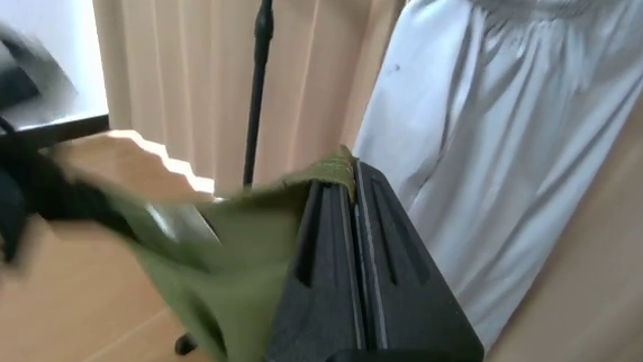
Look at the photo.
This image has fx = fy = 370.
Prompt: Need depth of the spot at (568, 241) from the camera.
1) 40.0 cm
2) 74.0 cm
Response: 2

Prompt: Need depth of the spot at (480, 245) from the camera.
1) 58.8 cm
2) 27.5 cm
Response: 1

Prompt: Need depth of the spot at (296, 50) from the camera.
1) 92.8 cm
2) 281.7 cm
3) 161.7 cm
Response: 1

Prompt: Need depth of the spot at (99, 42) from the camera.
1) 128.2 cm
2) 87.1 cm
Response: 1

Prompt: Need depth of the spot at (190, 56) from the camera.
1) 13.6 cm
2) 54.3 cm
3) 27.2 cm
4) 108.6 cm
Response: 4

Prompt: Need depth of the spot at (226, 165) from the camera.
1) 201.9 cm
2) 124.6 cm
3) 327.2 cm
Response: 2

